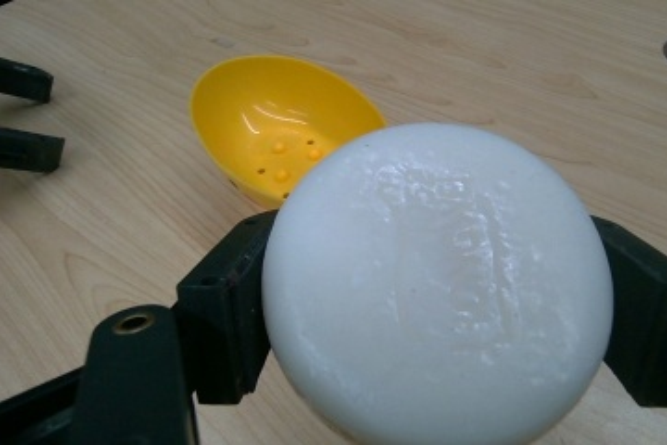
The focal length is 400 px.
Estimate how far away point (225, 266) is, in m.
0.07
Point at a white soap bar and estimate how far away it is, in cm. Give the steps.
Location: (438, 280)
Edge pixels: (264, 284), (610, 284)
Size in pixels = 610 - 264 = 346 px
Real size ≈ 6.3 cm
Distance = focal length · real size / size in pixels = 400 · 6.3 / 346 = 7.3 cm
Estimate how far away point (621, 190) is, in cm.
22.8
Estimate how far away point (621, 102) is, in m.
0.27
